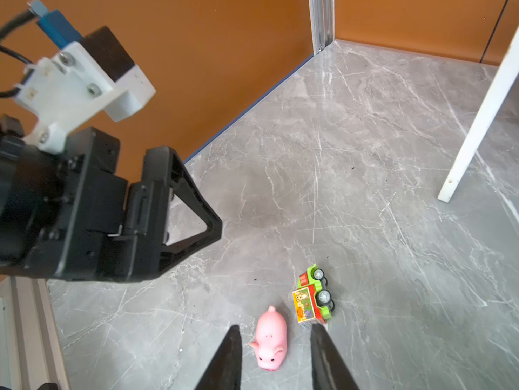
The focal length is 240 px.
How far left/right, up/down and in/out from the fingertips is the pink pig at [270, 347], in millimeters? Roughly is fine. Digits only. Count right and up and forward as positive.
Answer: [-2, -125, +77]
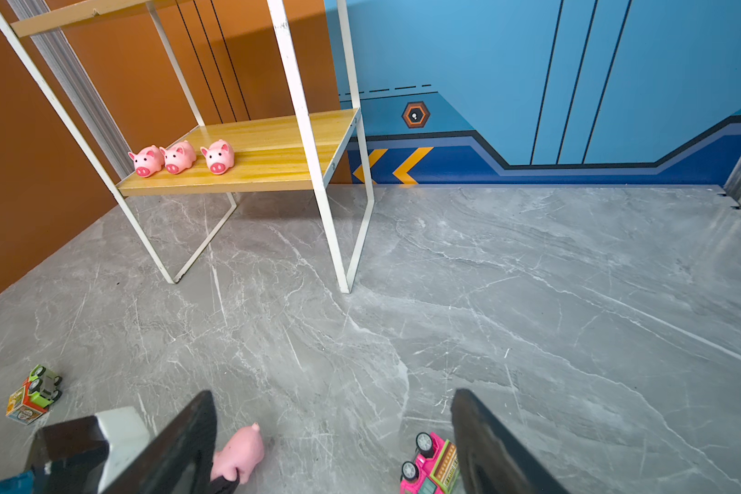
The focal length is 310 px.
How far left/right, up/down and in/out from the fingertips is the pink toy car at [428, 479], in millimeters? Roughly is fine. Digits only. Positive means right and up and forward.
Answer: [+72, -170, +63]
